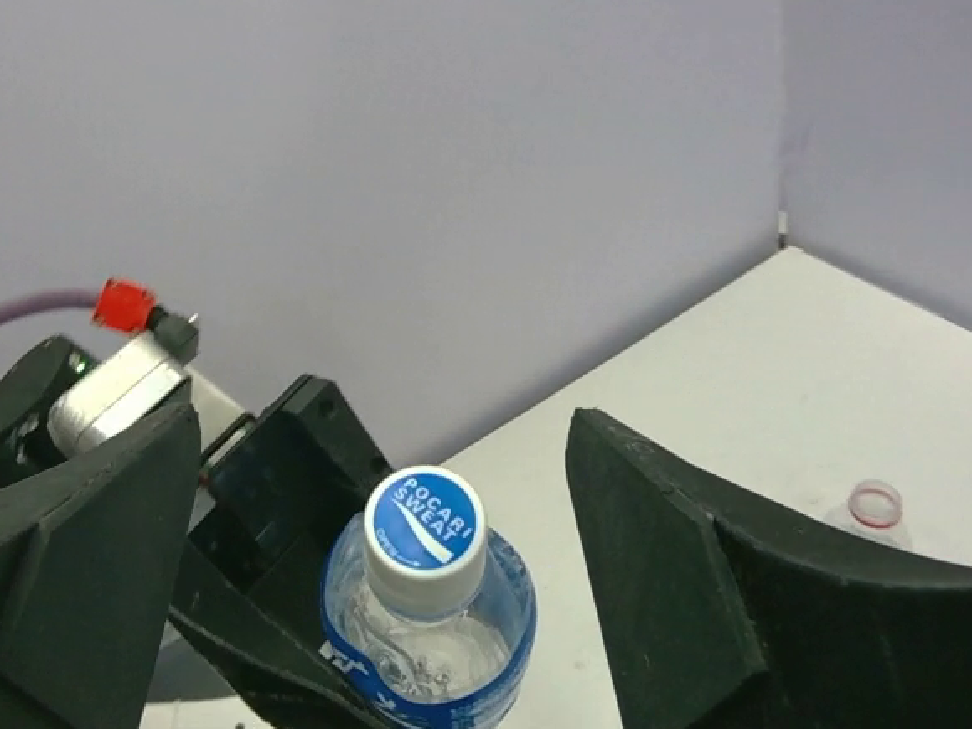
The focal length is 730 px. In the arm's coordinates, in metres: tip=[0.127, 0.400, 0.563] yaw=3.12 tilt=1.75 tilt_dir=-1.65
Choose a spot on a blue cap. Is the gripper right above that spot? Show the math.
Blue cap: at (424, 523)
Going straight down, the gripper lands at: (439, 536)
Gap right in the image ≈ -0.002 m
Gap up in the image ≈ 0.003 m
Image right, in the arm's axes = (cos(yaw), sin(yaw)) = (cos(3.12), sin(3.12)) = (-1.000, 0.022)
Image up, in the arm's axes = (-sin(yaw), cos(yaw)) = (-0.022, -1.000)
Move = gap right * image right + gap up * image up = -0.002 * (-1.000, 0.022) + 0.003 * (-0.022, -1.000) = (0.002, -0.003) m
Goal = tip + move = (0.127, 0.400) + (0.002, -0.003) = (0.129, 0.397) m
Distance to move = sqrt(0.002^2 + (-0.003)^2) = 0.004 m
Lined up (within 0.02 m)? 0.004 < 0.02, so yes
